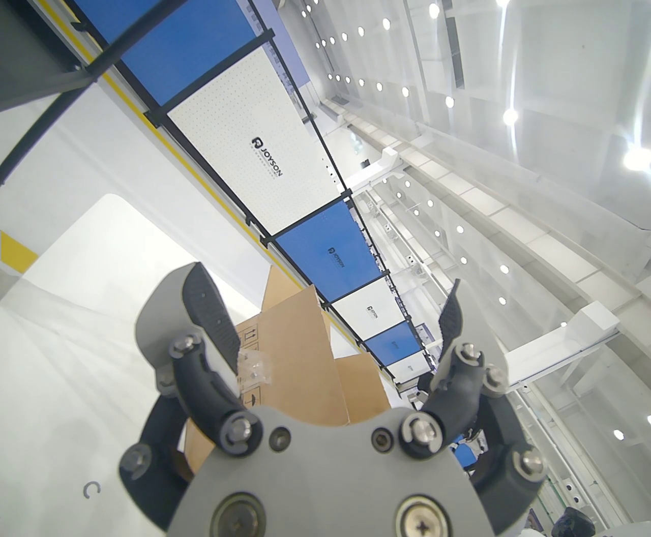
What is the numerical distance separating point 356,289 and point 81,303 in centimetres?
348.4

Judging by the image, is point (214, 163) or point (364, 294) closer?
point (214, 163)

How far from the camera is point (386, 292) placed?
3.917 m

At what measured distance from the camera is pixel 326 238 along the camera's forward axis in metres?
3.015

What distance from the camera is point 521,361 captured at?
6.532 meters

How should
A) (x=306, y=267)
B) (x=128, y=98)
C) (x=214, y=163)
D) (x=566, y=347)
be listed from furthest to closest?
1. (x=566, y=347)
2. (x=306, y=267)
3. (x=214, y=163)
4. (x=128, y=98)

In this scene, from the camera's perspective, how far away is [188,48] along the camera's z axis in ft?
5.457

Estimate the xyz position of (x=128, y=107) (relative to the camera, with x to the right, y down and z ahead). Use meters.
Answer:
(-1.428, -1.130, 1.590)

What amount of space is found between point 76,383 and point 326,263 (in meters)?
3.005

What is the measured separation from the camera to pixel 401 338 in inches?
198.68

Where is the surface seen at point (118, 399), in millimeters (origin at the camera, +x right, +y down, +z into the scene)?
(-295, 180, 315)

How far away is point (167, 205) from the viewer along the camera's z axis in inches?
60.39

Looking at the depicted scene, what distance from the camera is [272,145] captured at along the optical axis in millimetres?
2232

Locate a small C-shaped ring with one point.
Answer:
[91,489]

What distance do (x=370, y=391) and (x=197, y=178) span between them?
2243 millimetres

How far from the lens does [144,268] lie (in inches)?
17.87

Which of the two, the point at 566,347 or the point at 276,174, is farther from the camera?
the point at 566,347

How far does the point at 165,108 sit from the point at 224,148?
0.518m
